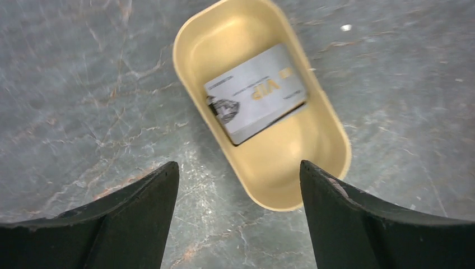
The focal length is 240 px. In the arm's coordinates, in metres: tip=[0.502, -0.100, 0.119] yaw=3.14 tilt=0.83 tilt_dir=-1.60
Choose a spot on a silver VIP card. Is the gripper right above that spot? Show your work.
Silver VIP card: pixel (257, 92)
Spot straight below the gripper: (236, 148)
Gap right in the picture ≈ 0.021 m
Gap up in the picture ≈ 0.055 m
Picture right, in the arm's axes = (cos(yaw), sin(yaw)) = (cos(3.14), sin(3.14)) = (-1.000, 0.002)
Picture up, in the arm's axes = (-sin(yaw), cos(yaw)) = (-0.002, -1.000)
Move = gap right × picture right + gap up × picture up = 0.021 × (-1.000, 0.002) + 0.055 × (-0.002, -1.000) = (-0.021, -0.055) m
Target = tip + move = (0.502, -0.100) + (-0.021, -0.055) = (0.481, -0.155) m
Distance to move = √((-0.021)² + (-0.055)²) = 0.059 m
Lined up (within 0.02 m)? 0.059 ≥ 0.02, so no
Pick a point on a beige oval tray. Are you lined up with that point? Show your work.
Beige oval tray: pixel (240, 26)
Spot straight below the gripper: (236, 148)
Gap right in the picture ≈ 0.004 m
Gap up in the picture ≈ 0.118 m
Picture right, in the arm's axes = (cos(yaw), sin(yaw)) = (cos(3.14), sin(3.14)) = (-1.000, 0.002)
Picture up, in the arm's axes = (-sin(yaw), cos(yaw)) = (-0.002, -1.000)
Move = gap right × picture right + gap up × picture up = 0.004 × (-1.000, 0.002) + 0.118 × (-0.002, -1.000) = (-0.004, -0.118) m
Target = tip + move = (0.502, -0.100) + (-0.004, -0.118) = (0.498, -0.218) m
Distance to move = √((-0.004)² + (-0.118)²) = 0.118 m
Lined up (within 0.02 m)? 0.118 ≥ 0.02, so no
